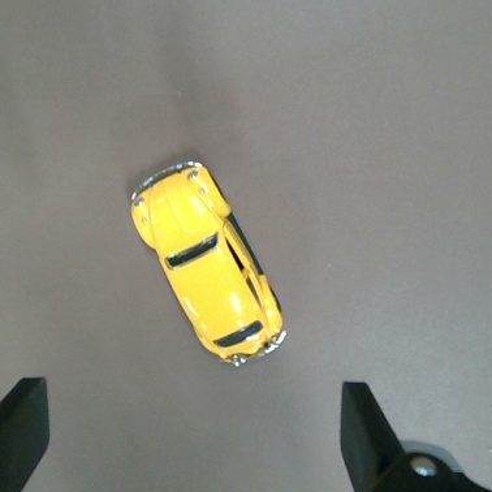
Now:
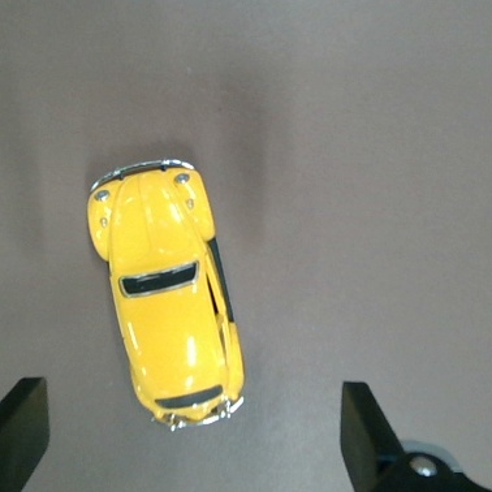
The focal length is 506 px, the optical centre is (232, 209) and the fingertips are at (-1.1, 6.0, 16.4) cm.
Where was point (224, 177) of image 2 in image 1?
[227, 165]
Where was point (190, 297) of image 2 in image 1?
[217, 260]
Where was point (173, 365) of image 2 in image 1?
[222, 313]
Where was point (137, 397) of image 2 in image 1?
[203, 346]
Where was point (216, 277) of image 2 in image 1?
[238, 242]
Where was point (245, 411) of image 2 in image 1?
[291, 342]
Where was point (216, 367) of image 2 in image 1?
[253, 310]
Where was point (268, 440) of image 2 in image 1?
[318, 363]
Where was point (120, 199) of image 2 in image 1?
[152, 201]
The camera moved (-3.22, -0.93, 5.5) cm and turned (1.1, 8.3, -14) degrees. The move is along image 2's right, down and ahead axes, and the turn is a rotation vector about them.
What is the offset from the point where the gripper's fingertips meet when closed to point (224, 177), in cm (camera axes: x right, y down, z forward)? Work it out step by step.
Same point in image 1: (227, 165)
Lens distortion: small
Corrected for the turn = (227, 165) rotated by (-1.1, -8.3, 14) degrees = (164, 165)
Parallax in x = 164 - 224 = -60 px
Pixels from centre = 164 - 232 = -68 px
Depth = (focal length * move right - pixels from centre * move ahead) / parallax = (506 * (-3.22) - (-68) * 5.5) / (-60) = (-1629.32 - (-374)) / (-60) = -1255.32 / (-60) = 20.9 cm
Right of the camera = (x - centre x) * depth / focal length = (224 - 232) * 20.9 / 506 = -0.3 cm
Down from the camera = (y - centre y) * depth / focal length = (177 - 209) * 20.9 / 506 = -1.3 cm
From the fingertips = (right, down, depth) - fingertips = (-0.3, -1.3, 20.9) - (-1.1, 6.0, 16.4) = (0.8, -7.3, 4.5) cm
Would closing now pinch that exact spot? no
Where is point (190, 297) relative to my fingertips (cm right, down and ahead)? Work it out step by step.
Same point in image 1: (217, 260)
Lens distortion: small
Corrected for the turn = (217, 260) rotated by (-1.1, -8.3, 14) degrees = (130, 256)
Parallax in x = 130 - 190 = -60 px
Pixels from centre = 130 - 232 = -102 px
Depth = (focal length * move right - pixels from centre * move ahead) / parallax = (506 * (-3.22) - (-102) * 5.5) / (-60) = (-1629.32 - (-561)) / (-60) = -1068.32 / (-60) = 17.8 cm
Right of the camera = (x - centre x) * depth / focal length = (190 - 232) * 17.8 / 506 = -1.5 cm
Down from the camera = (y - centre y) * depth / focal length = (297 - 209) * 17.8 / 506 = 3.1 cm
From the fingertips = (right, down, depth) - fingertips = (-1.5, 3.1, 17.8) - (-1.1, 6.0, 16.4) = (-0.4, -2.9, 1.4) cm
Would closing now pinch that exact spot? no
